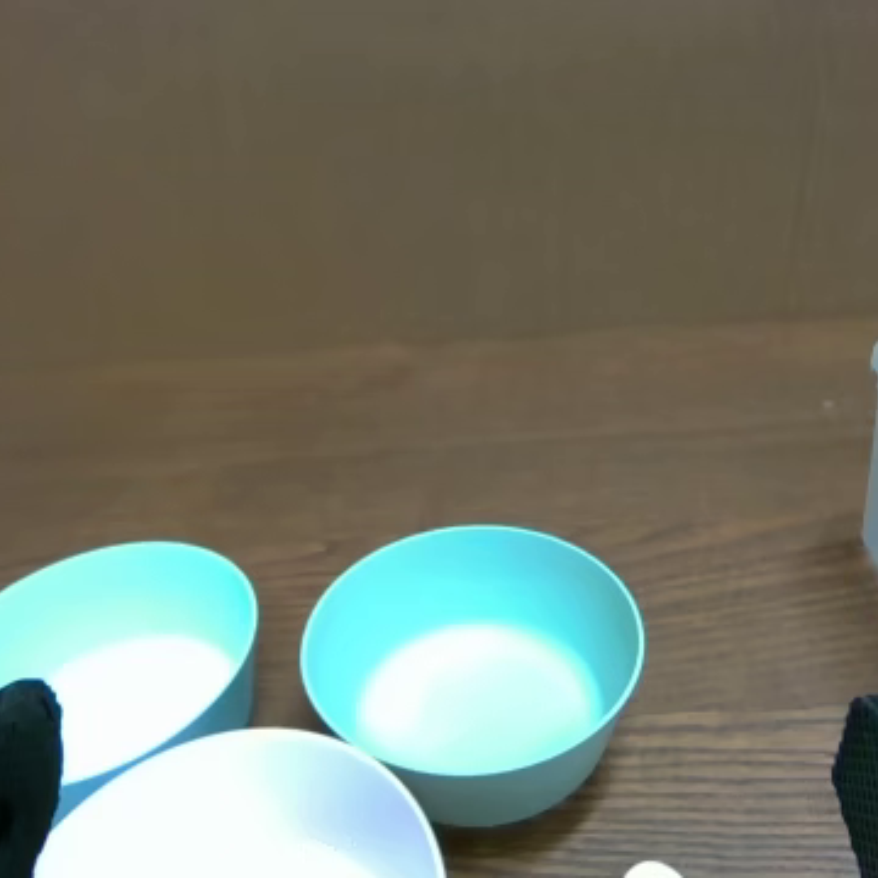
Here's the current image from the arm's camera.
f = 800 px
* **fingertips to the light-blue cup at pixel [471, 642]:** 0.242 m.
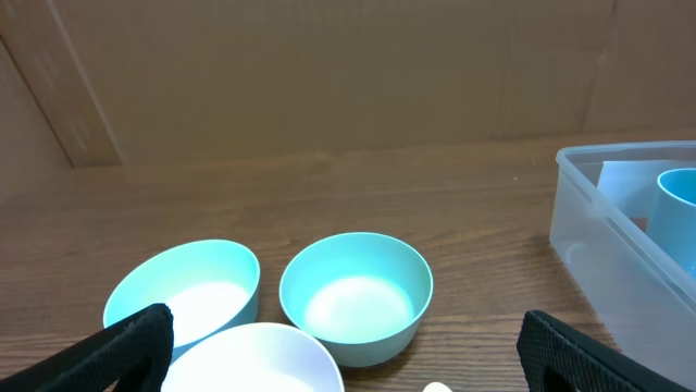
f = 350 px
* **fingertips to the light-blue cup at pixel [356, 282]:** 0.241 m.
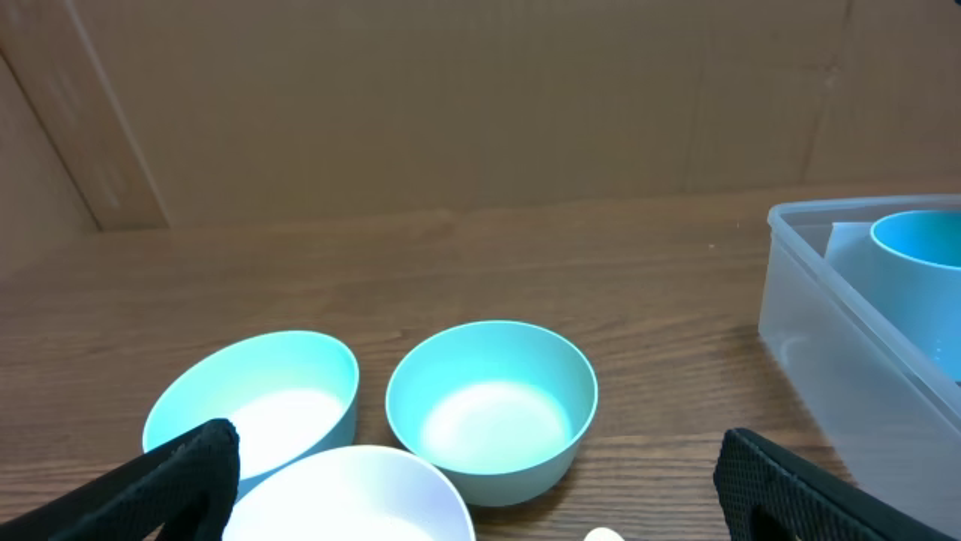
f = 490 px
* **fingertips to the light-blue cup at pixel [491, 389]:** 0.241 m.
